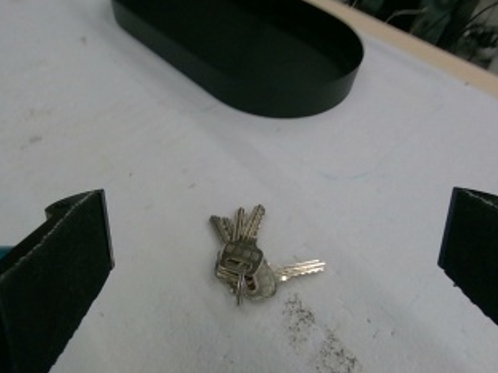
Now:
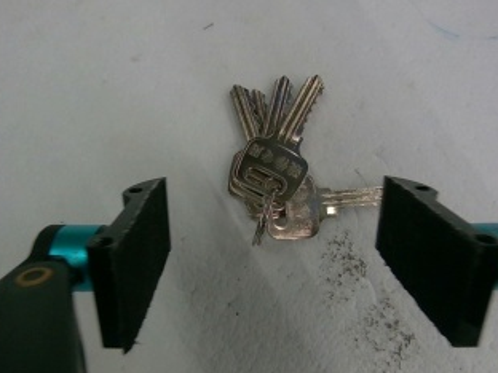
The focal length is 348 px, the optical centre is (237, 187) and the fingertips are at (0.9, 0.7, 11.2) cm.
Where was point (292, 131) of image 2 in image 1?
[250, 235]
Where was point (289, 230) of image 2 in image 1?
[258, 293]
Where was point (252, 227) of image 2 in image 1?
[233, 299]
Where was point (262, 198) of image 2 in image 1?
[237, 276]
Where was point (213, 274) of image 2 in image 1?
[211, 336]
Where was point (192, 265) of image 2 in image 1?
[196, 331]
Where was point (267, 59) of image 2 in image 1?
[229, 200]
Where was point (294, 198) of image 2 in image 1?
[257, 273]
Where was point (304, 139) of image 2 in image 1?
[258, 240]
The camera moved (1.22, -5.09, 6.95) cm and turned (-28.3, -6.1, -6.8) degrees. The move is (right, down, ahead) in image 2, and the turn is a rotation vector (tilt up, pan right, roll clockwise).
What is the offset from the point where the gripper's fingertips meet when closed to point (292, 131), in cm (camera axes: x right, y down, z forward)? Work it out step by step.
In image 1: (250, 235)
Lens distortion: small
Without the rotation = (250, 235) rotated by (28.3, 6.1, 6.8) degrees = (295, 61)
Shift in y = 61 - 131 = -70 px
Pixels from centre = 61 - 187 = -126 px
Depth = (focal length · move down - pixels from centre · move ahead) / shift = (348 · (-5.09) - (-126) · 6.95) / (-70) = (-1771.32 - (-875.7)) / (-70) = -895.62 / (-70) = 12.8 cm
Right of the camera = (x - centre x) · depth / focal length = (292 - 237) · 12.8 / 348 = 2.0 cm
Down from the camera = (y - centre y) · depth / focal length = (131 - 187) · 12.8 / 348 = -2.1 cm
Offset = (right, down, depth) - fingertips = (2.0, -2.1, 12.8) - (0.9, 0.7, 11.2) = (1.1, -2.8, 1.6) cm
Between the fingers? no
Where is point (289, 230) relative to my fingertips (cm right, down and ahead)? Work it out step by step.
In image 1: (258, 293)
Lens distortion: small
Without the rotation = (258, 293) rotated by (28.3, 6.1, 6.8) degrees = (293, 122)
Shift in y = 122 - 230 = -108 px
Pixels from centre = 122 - 187 = -65 px
Depth = (focal length · move down - pixels from centre · move ahead) / shift = (348 · (-5.09) - (-65) · 6.95) / (-108) = (-1771.32 - (-451.75)) / (-108) = -1319.57 / (-108) = 12.2 cm
Right of the camera = (x - centre x) · depth / focal length = (289 - 237) · 12.2 / 348 = 1.8 cm
Down from the camera = (y - centre y) · depth / focal length = (230 - 187) · 12.2 / 348 = 1.5 cm
Offset = (right, down, depth) - fingertips = (1.8, 1.5, 12.2) - (0.9, 0.7, 11.2) = (0.9, 0.8, 1.0) cm
Between the fingers? maybe
